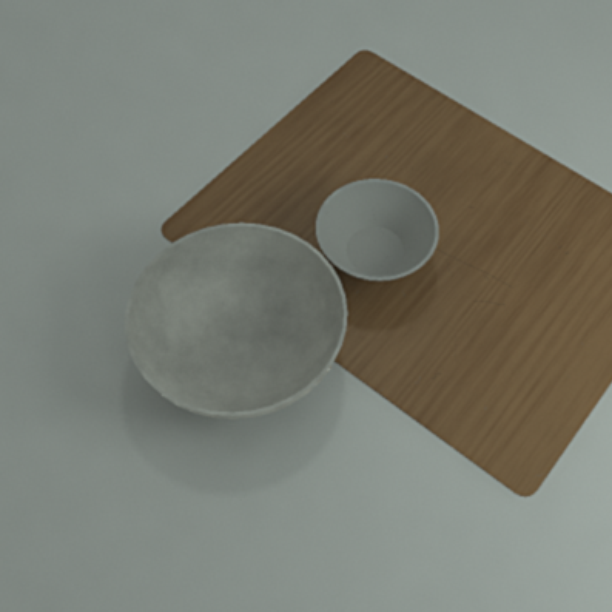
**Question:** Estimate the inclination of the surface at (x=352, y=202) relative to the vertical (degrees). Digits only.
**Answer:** 35

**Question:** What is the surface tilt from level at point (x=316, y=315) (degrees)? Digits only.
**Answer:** 46

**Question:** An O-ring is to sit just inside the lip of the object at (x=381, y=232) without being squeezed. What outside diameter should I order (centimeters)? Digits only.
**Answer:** 10.4

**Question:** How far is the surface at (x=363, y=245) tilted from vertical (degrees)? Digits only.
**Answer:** 90

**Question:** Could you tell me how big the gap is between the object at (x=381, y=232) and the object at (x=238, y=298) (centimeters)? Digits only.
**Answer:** 1.0

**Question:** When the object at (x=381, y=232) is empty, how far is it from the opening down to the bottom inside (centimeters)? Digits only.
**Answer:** 3.6

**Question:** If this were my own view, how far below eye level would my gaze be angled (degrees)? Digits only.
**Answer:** 60

